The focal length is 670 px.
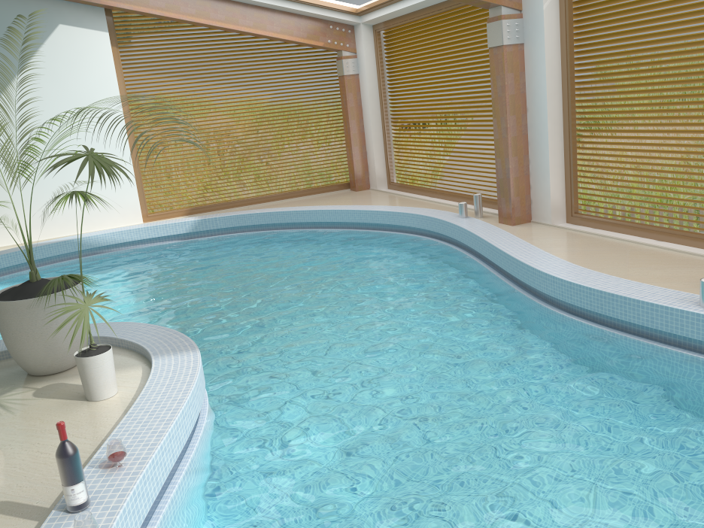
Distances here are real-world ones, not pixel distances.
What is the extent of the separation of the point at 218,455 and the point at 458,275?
4.01 metres

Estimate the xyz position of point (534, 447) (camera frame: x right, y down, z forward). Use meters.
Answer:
(1.05, 1.05, 3.85)

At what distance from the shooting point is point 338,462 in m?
3.92

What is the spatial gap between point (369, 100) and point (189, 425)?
30.2 feet

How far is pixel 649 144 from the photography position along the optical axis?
714cm

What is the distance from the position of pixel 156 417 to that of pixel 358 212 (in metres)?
6.77

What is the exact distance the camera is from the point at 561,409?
4254 millimetres

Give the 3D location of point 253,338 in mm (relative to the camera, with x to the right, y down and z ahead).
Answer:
(-912, 690, 6149)

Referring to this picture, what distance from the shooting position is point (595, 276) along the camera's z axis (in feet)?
18.9

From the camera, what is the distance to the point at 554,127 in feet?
26.0

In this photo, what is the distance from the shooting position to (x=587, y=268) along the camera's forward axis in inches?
248

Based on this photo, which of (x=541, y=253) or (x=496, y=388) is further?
(x=541, y=253)

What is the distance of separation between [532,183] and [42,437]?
6332 millimetres

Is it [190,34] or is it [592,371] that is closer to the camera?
[592,371]

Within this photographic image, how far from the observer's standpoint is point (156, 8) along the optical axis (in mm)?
10921

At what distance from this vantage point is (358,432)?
4.23 m

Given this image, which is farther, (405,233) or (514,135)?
(405,233)

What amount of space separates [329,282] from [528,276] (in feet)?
7.77

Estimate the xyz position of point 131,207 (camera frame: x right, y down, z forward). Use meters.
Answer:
(-3.88, -1.00, 11.66)

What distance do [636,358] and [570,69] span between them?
411cm

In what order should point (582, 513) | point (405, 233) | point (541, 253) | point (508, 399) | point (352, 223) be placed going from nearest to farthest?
point (582, 513), point (508, 399), point (541, 253), point (405, 233), point (352, 223)

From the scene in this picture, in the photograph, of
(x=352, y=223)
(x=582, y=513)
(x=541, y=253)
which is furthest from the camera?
(x=352, y=223)

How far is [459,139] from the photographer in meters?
10.7
